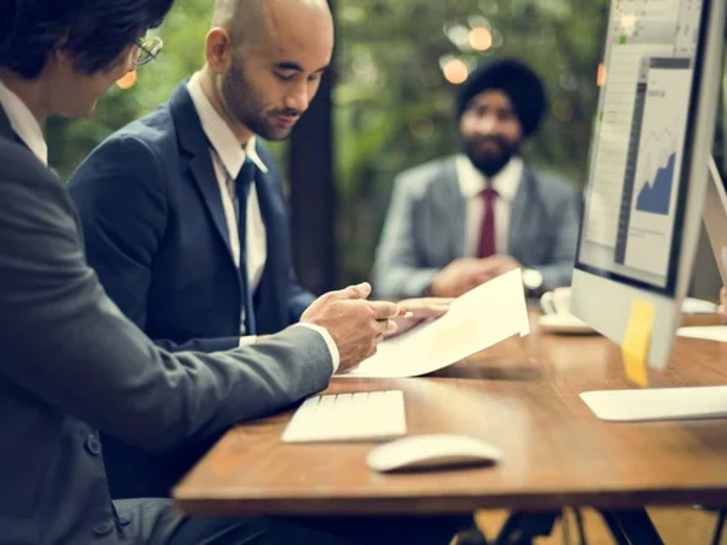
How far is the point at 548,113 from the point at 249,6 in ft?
6.11

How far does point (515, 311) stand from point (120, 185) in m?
0.73

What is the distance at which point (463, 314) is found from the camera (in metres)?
1.65

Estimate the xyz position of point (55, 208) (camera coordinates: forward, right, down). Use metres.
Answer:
(1.05, -0.33, -0.07)

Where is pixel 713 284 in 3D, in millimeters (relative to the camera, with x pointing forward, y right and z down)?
(2903, 1058, 36)

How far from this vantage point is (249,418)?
4.07 feet

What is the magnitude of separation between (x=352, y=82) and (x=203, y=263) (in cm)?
197

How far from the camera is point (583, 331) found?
6.23ft

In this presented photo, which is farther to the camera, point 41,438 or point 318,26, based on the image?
point 318,26

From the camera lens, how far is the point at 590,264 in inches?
58.3

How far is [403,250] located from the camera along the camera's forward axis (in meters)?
3.46

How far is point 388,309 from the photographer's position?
1.53 m

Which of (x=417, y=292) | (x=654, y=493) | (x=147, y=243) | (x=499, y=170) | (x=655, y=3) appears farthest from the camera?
(x=499, y=170)

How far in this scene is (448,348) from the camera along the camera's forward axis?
157 centimetres

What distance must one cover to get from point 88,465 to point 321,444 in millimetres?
288

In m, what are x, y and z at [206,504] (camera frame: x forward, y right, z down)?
(0.94, -0.15, 0.22)

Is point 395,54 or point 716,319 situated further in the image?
point 395,54

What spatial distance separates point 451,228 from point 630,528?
2268 mm

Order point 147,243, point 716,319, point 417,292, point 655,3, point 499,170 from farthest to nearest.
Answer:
point 499,170 → point 417,292 → point 716,319 → point 147,243 → point 655,3

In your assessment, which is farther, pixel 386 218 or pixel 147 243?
pixel 386 218

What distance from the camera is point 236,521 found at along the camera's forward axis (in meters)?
1.32

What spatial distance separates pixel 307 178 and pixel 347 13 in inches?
24.6

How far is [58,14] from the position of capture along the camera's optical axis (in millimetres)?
1117
